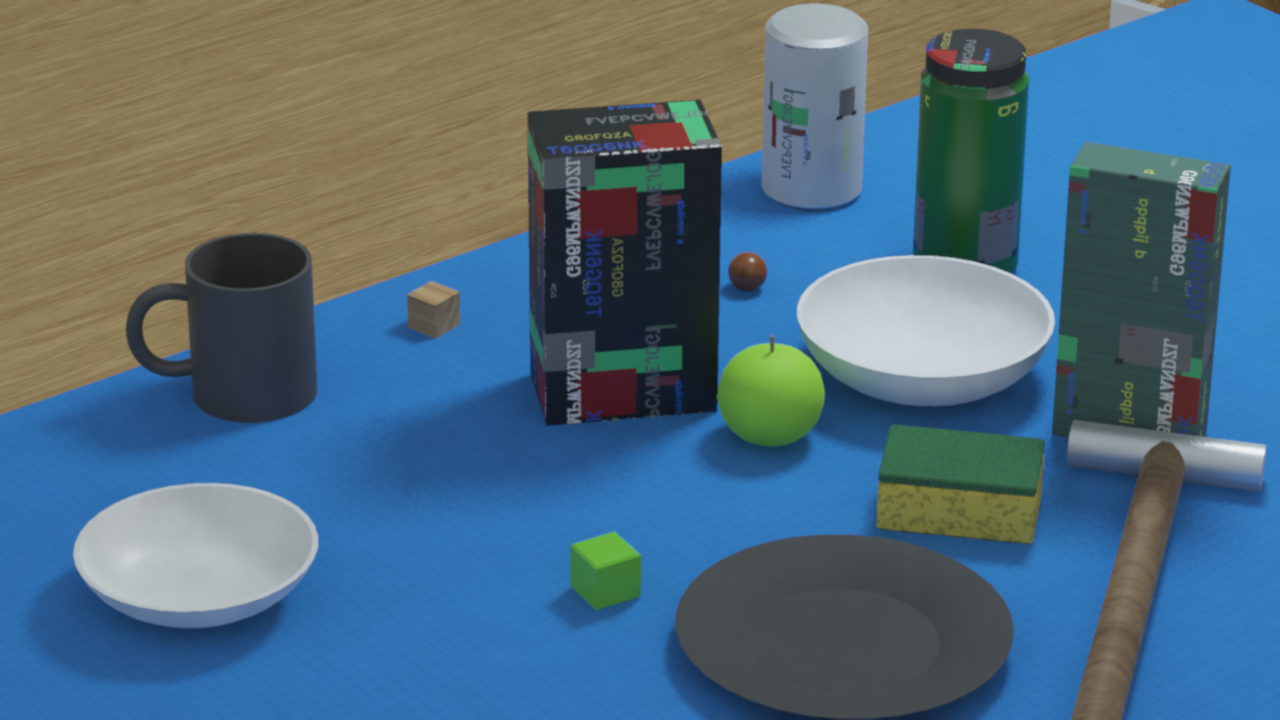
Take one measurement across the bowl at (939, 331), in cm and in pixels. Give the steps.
Physical span ≈ 15.3 cm
Edge pixels: (800, 331), (1052, 331)
Apparent span = 1052 − 800 = 252 px
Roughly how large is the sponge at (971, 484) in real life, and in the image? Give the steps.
Physical span ≈ 9.0 cm
Edge pixels: (878, 475), (1041, 492)
Apparent span = √((1041 − 878)² + (492 − 475)²) = 164 px
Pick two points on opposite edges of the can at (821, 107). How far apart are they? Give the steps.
Physical span ≈ 6.5 cm
Edge pixels: (764, 106), (864, 108)
Apparent span = √((864 − 764)² + (108 − 106)²) = 100 px
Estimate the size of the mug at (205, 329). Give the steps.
Physical span ≈ 11.0 cm
Edge pixels: (126, 333), (314, 325)
Apparent span = √((314 − 126)² + (333 − 325)²) = 188 px
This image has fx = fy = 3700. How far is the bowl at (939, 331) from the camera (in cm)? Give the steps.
Distance from the camera = focal length × physical span ÷ apparent span = 3700 × 15.3 ÷ 252 = 224.6 cm
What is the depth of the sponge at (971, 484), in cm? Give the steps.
Distance from the camera = focal length × physical span ÷ apparent span = 3700 × 9.0 ÷ 164 = 203.0 cm
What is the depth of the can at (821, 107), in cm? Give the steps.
Distance from the camera = focal length × physical span ÷ apparent span = 3700 × 6.5 ÷ 100 = 240.5 cm
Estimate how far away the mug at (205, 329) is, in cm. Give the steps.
Distance from the camera = focal length × physical span ÷ apparent span = 3700 × 11.0 ÷ 188 = 216.5 cm
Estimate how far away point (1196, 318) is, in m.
2.094
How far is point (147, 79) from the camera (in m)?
4.082
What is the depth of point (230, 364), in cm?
215.2
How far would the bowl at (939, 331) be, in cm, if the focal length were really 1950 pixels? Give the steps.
Distance from the camera = focal length × physical span ÷ apparent span = 1950 × 15.3 ÷ 252 = 118.4 cm
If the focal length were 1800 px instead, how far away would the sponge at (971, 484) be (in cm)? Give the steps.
Distance from the camera = focal length × physical span ÷ apparent span = 1800 × 9.0 ÷ 164 = 98.8 cm
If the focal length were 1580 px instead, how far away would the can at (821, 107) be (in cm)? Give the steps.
Distance from the camera = focal length × physical span ÷ apparent span = 1580 × 6.5 ÷ 100 = 102.7 cm
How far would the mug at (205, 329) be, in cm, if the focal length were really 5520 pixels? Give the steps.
Distance from the camera = focal length × physical span ÷ apparent span = 5520 × 11.0 ÷ 188 = 323.0 cm
